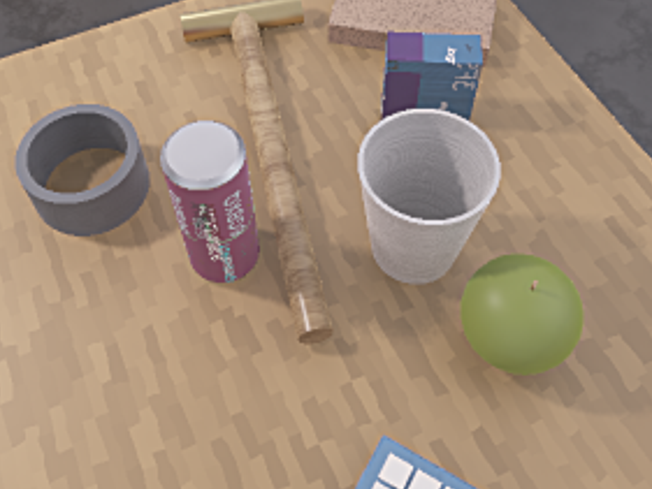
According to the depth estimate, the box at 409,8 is 693 mm from the camera.
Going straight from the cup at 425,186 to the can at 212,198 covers 180 mm.
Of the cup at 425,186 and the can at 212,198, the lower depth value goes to the can.
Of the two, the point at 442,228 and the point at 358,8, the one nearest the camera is the point at 442,228.
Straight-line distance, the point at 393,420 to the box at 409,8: 363 mm.
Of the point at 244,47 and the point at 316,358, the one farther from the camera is the point at 244,47.
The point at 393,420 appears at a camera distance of 540 mm.
